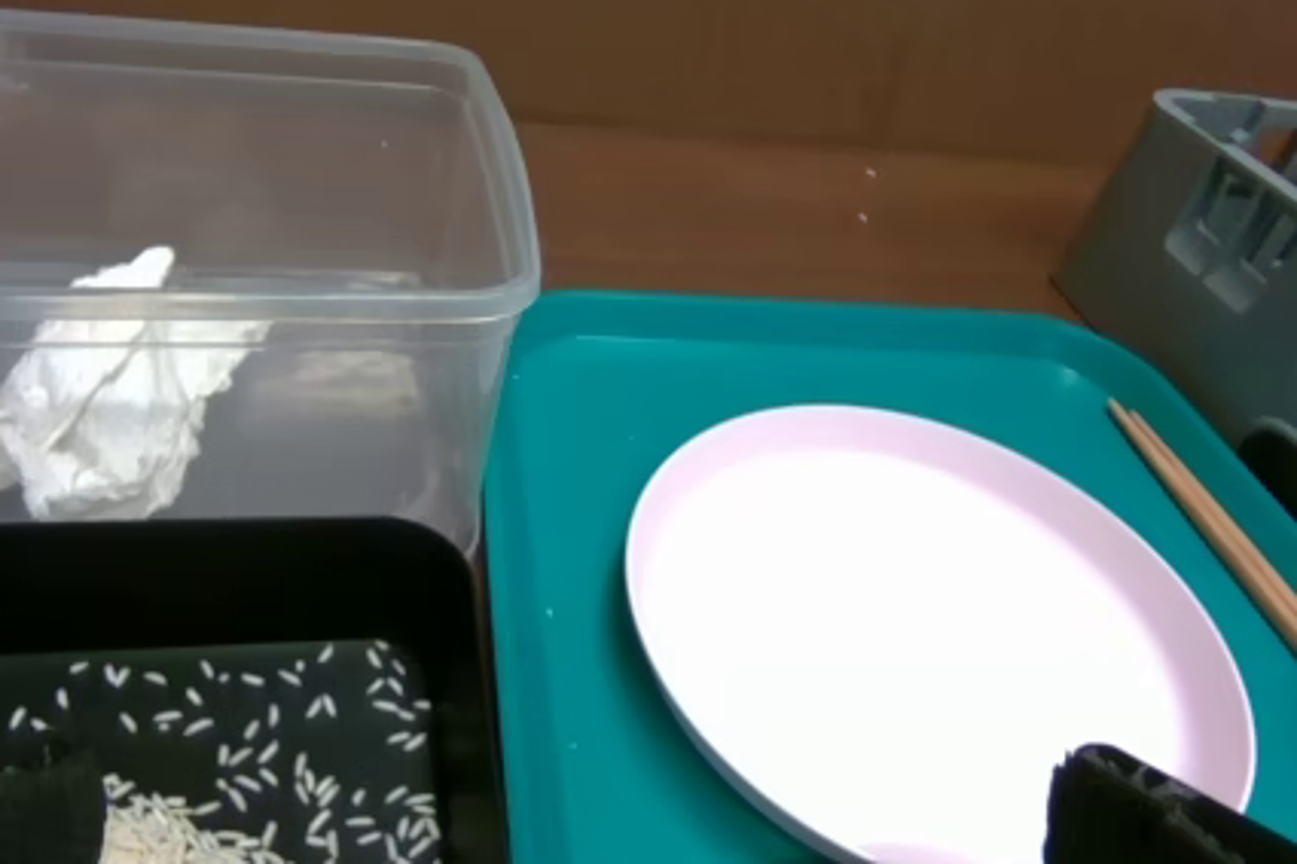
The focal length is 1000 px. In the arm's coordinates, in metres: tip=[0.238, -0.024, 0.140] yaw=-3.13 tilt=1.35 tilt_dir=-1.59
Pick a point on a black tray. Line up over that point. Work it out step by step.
Black tray: at (4, 599)
Where the gripper would land: below the image
Error right in the image ≈ -0.132 m
Error up in the image ≈ 0.119 m
Image right, in the arm's axes = (cos(yaw), sin(yaw)) = (cos(-3.13), sin(-3.13)) = (-1.000, -0.012)
Image up, in the arm's axes = (-sin(yaw), cos(yaw)) = (0.012, -1.000)
Move = error right × image right + error up × image up = -0.132 × (-1.000, -0.012) + 0.119 × (0.012, -1.000) = (0.133, -0.117) m
Target = tip + move = (0.238, -0.024) + (0.133, -0.117) = (0.371, -0.141) m
Length of the move = √(0.133² + (-0.117)²) = 0.177 m
Lined up to begin with (within 0.02 m)? 0.177 ≥ 0.02, so no
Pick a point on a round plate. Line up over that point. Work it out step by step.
Round plate: at (914, 618)
Where the gripper would land: below the image
Error right in the image ≈ 0.131 m
Error up in the image ≈ 0.160 m
Image right, in the arm's axes = (cos(yaw), sin(yaw)) = (cos(-3.13), sin(-3.13)) = (-1.000, -0.012)
Image up, in the arm's axes = (-sin(yaw), cos(yaw)) = (0.012, -1.000)
Move = error right × image right + error up × image up = 0.131 × (-1.000, -0.012) + 0.160 × (0.012, -1.000) = (-0.129, -0.162) m
Target = tip + move = (0.238, -0.024) + (-0.129, -0.162) = (0.109, -0.186) m
Length of the move = √((-0.129)² + (-0.162)²) = 0.207 m
Lined up to begin with (within 0.02 m)? 0.207 ≥ 0.02, so no
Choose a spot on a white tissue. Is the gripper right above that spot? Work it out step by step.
White tissue: at (83, 432)
Where the gripper would land: below the image
Error right in the image ≈ -0.117 m
Error up in the image ≈ 0.147 m
Image right, in the arm's axes = (cos(yaw), sin(yaw)) = (cos(-3.13), sin(-3.13)) = (-1.000, -0.012)
Image up, in the arm's axes = (-sin(yaw), cos(yaw)) = (0.012, -1.000)
Move = error right × image right + error up × image up = -0.117 × (-1.000, -0.012) + 0.147 × (0.012, -1.000) = (0.119, -0.146) m
Target = tip + move = (0.238, -0.024) + (0.119, -0.146) = (0.357, -0.170) m
Length of the move = √(0.119² + (-0.146)²) = 0.188 m
Lined up (within 0.02 m)? 0.188 ≥ 0.02, so no
